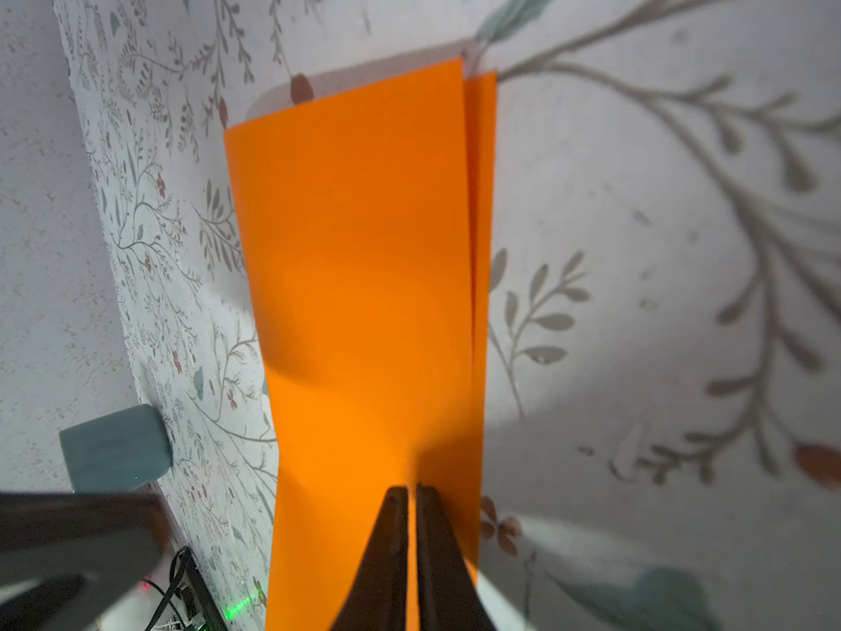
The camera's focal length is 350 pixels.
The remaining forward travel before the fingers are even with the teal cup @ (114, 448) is 183 mm.
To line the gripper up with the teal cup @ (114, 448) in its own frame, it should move 281 mm left and 176 mm down.
